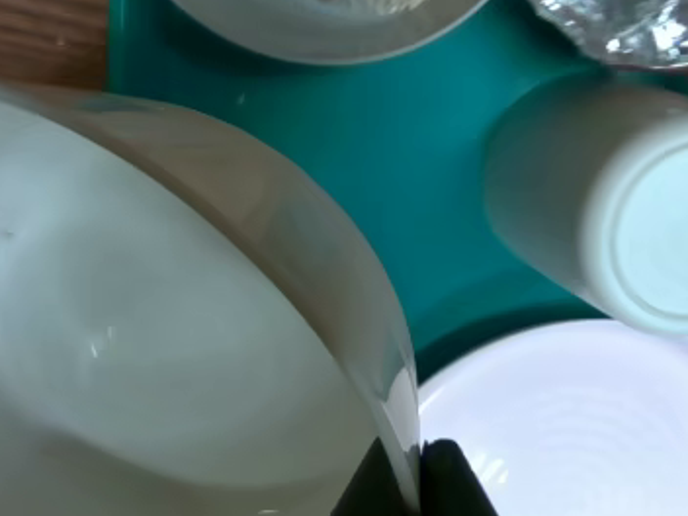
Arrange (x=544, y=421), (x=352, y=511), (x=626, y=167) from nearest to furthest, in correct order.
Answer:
(x=352, y=511) → (x=626, y=167) → (x=544, y=421)

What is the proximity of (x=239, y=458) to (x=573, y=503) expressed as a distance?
7.16 inches

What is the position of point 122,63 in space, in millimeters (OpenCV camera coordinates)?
(-72, -64, 215)

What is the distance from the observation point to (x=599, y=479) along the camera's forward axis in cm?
25.7

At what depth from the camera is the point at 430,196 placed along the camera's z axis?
231 millimetres

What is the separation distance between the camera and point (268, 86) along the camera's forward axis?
222 mm

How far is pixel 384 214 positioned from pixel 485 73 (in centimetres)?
6.2

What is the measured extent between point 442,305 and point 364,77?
0.089 metres

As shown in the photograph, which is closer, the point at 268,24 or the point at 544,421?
the point at 268,24

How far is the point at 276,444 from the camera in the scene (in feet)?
0.443

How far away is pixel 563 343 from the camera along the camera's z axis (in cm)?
23.4

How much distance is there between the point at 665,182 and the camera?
140 mm

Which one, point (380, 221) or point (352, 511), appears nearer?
point (352, 511)

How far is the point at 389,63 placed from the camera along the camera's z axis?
0.218 meters

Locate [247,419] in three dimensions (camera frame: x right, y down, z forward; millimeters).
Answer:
(-20, 33, 135)

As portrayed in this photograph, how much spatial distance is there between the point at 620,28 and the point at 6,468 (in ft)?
0.596

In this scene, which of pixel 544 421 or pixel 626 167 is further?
pixel 544 421

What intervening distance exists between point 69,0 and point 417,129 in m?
0.124

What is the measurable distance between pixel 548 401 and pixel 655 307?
0.108m

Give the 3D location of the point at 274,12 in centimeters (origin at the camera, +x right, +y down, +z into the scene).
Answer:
(-2.1, -7.8, 20.3)

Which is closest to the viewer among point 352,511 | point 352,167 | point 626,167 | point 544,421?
point 352,511

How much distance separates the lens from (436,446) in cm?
8.8

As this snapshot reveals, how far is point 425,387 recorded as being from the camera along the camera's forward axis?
23.3 centimetres
